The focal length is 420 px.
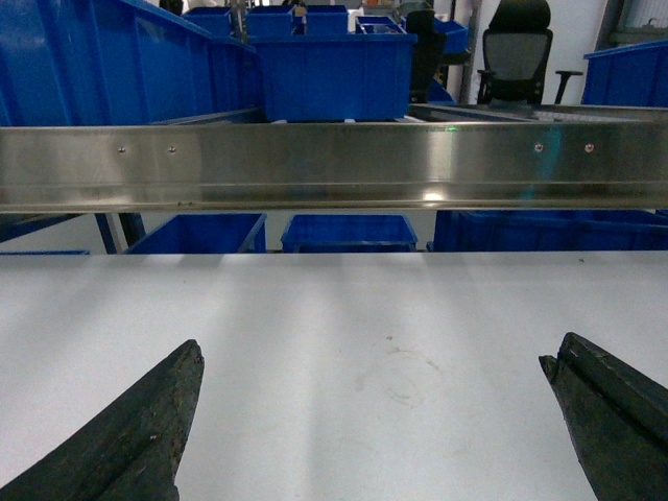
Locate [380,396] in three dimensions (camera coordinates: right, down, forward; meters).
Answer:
(0.031, 0.116, 0.361)

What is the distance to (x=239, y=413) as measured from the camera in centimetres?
34.4

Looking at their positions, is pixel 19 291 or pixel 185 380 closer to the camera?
pixel 185 380

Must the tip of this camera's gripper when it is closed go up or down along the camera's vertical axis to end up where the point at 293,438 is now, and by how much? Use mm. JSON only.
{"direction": "down", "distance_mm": 114}

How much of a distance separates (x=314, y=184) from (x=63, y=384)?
12.63 inches

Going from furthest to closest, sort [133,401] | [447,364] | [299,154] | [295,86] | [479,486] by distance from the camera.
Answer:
[295,86] → [299,154] → [447,364] → [479,486] → [133,401]

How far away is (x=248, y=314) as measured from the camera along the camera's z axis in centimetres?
46.4

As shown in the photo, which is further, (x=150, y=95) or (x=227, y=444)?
(x=150, y=95)

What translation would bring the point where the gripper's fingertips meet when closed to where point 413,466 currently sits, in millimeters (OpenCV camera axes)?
(42, 125, 203)

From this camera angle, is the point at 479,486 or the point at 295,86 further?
the point at 295,86

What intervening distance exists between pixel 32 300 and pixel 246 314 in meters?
0.261

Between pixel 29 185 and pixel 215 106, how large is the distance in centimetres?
46.1

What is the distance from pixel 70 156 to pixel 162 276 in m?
0.170

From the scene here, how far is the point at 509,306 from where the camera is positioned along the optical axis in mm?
478

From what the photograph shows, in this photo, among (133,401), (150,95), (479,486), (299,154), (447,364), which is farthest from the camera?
(150,95)

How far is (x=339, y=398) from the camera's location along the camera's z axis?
14.11 inches

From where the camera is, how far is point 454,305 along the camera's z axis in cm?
47.9

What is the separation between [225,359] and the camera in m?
0.401

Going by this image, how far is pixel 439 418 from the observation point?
13.42 inches

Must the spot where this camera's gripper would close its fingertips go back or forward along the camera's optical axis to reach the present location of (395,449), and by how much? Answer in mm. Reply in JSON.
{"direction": "forward", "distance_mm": 215}

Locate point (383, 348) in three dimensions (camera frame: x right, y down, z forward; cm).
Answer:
(3.9, 8.6, 41.5)

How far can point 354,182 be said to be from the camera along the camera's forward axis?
498 mm

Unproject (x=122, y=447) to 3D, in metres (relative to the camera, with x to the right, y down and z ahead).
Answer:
(-0.036, 0.030, 0.069)

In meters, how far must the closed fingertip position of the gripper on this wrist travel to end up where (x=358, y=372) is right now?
0.296

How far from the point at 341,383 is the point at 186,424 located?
0.962 feet

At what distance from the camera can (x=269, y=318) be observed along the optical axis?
458mm

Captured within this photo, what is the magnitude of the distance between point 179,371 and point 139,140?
454 millimetres
